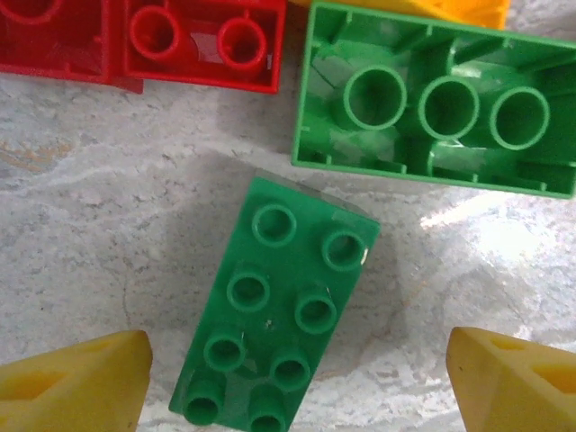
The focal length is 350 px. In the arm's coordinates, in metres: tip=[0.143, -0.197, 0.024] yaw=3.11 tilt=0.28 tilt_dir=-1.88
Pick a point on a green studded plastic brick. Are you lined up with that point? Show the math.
Green studded plastic brick: pixel (299, 247)
Where the gripper would land: (297, 349)
Gap right in the image ≈ 0.000 m
Gap up in the image ≈ 0.029 m
Image right, in the arm's axes = (cos(yaw), sin(yaw)) = (cos(3.11), sin(3.11)) = (-1.000, 0.032)
Image up, in the arm's axes = (-sin(yaw), cos(yaw)) = (-0.032, -1.000)
Move = gap right * image right + gap up * image up = 0.000 * (-1.000, 0.032) + 0.029 * (-0.032, -1.000) = (-0.001, -0.029) m
Target = tip + move = (0.143, -0.197) + (-0.001, -0.029) = (0.142, -0.226) m
Length of the move = sqrt((-0.001)^2 + (-0.029)^2) = 0.029 m
Lined up (within 0.02 m)? 0.029 >= 0.02, so no
